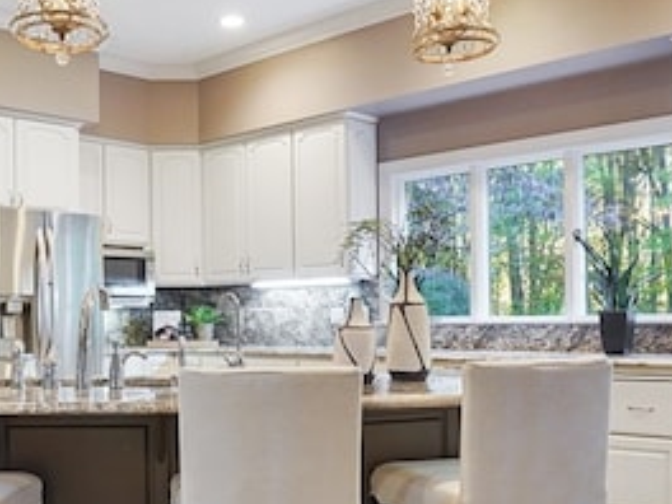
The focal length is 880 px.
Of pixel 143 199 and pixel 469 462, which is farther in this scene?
pixel 143 199

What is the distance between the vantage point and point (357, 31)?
227 inches

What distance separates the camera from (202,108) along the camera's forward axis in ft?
22.3

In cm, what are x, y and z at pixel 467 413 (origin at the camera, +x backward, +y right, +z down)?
(-221, 32, 40)

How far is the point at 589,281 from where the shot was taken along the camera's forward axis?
5.30 m

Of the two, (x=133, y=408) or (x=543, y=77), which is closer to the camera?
(x=133, y=408)

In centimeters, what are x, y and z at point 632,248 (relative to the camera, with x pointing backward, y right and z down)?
(-509, 160, -1)

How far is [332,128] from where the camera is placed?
5.99 m

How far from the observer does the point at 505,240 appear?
566 cm

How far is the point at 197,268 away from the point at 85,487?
418 centimetres

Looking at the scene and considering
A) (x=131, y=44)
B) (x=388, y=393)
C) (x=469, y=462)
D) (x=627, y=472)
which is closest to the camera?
(x=469, y=462)

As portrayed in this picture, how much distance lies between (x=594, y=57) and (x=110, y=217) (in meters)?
3.45

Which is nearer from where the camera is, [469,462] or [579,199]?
[469,462]

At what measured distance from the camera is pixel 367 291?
240 inches

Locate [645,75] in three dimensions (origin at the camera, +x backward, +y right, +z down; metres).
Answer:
(-5.00, 1.61, -0.92)

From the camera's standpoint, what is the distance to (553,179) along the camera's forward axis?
18.0 ft

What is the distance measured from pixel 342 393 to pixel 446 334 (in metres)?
3.74

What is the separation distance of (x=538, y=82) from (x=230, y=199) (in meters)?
2.33

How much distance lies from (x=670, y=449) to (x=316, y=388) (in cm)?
266

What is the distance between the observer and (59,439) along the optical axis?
2.54m

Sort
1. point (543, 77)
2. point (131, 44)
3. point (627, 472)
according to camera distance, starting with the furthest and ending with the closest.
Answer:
point (131, 44)
point (543, 77)
point (627, 472)

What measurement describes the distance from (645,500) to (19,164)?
4131 mm

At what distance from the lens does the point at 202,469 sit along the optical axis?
2060 millimetres
